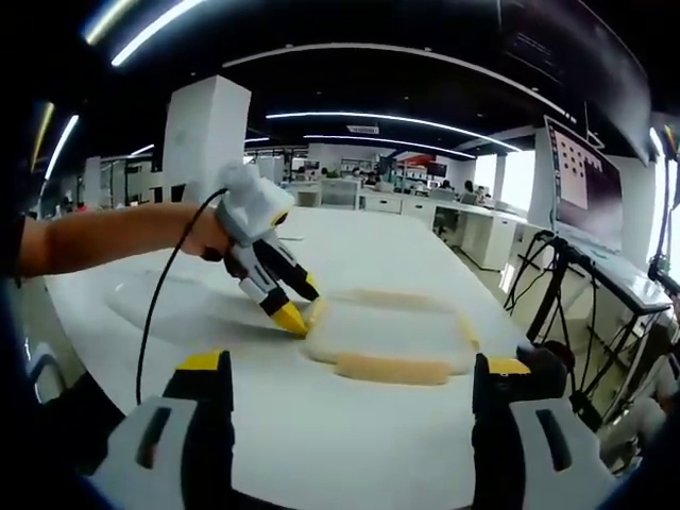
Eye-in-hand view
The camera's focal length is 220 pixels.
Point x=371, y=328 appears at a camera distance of 273 mm.
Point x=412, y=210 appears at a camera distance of 2426 mm.
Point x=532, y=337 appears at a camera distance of 447 mm.
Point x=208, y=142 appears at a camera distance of 2323 mm.
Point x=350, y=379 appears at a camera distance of 197 mm.
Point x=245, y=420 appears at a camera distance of 136 mm.
